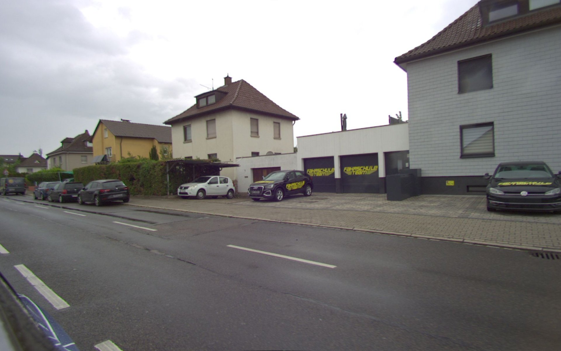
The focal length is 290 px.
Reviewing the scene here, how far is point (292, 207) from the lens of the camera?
1248 cm

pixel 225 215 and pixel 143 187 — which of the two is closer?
pixel 225 215

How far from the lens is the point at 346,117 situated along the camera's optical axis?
19.4m

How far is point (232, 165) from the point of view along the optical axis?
20.7 metres

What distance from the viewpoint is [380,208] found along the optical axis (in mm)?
10572

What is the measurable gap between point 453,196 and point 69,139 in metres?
63.6

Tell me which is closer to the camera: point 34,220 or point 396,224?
point 396,224

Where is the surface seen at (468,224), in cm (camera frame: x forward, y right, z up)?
(739, 486, -124)

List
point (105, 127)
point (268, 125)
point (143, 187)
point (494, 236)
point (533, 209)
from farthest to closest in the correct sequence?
point (105, 127), point (268, 125), point (143, 187), point (533, 209), point (494, 236)

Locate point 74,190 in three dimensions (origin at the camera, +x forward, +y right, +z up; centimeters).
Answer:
(2032, -1409, -110)

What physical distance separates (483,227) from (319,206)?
19.6 feet

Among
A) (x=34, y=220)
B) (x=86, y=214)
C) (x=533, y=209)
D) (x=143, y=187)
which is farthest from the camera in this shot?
(x=143, y=187)

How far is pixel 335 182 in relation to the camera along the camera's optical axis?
58.7 feet

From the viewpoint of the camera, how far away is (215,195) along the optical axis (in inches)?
738

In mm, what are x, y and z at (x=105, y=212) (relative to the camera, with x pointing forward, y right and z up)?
(13701, -8008, -1727)

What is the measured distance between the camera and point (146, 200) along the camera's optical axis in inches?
747

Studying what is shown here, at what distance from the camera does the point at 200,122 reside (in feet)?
83.9

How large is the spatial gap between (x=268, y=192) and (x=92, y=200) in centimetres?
1075

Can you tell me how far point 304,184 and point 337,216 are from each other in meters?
6.56

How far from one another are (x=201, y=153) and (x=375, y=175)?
1549 cm

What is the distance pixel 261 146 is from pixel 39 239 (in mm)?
18931

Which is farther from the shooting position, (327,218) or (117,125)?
(117,125)

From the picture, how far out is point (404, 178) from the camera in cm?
1250
